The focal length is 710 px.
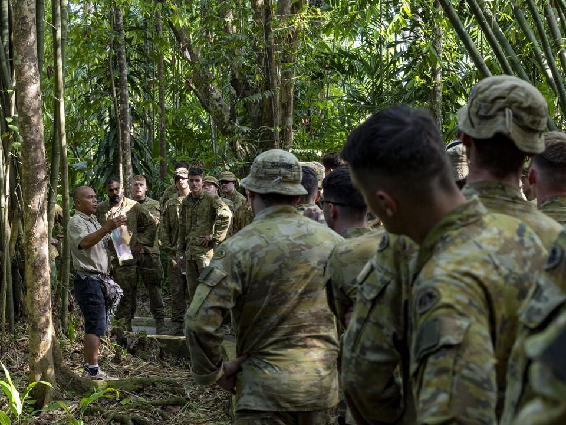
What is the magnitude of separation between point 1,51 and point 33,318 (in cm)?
232

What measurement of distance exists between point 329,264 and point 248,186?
0.71 meters

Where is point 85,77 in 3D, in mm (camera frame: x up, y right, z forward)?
(2711, -3950, 13989)

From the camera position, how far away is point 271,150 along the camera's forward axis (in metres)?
3.46

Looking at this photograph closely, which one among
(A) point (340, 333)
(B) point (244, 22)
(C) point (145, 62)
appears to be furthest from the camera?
(C) point (145, 62)

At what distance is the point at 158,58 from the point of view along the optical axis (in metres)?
12.7

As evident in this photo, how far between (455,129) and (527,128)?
17.7 ft

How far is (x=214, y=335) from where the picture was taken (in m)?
3.03

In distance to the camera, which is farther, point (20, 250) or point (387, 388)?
point (20, 250)

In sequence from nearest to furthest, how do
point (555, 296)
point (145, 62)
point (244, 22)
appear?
point (555, 296) < point (244, 22) < point (145, 62)

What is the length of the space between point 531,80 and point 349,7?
2.84 metres

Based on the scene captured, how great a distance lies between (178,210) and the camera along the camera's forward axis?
29.3 ft

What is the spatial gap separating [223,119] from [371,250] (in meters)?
8.46

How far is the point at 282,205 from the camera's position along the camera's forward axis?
3.32m

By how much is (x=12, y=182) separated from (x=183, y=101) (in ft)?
32.6

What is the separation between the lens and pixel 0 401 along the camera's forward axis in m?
5.54

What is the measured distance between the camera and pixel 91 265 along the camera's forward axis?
656cm

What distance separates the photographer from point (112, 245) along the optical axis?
7.90 metres

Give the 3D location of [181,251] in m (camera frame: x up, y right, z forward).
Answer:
(-0.48, -1.26, 8.76)

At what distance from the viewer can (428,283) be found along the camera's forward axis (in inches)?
61.3

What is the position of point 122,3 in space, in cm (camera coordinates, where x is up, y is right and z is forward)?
(307, -236, 1030)

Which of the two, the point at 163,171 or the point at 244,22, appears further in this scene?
the point at 163,171

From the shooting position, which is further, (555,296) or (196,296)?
(196,296)
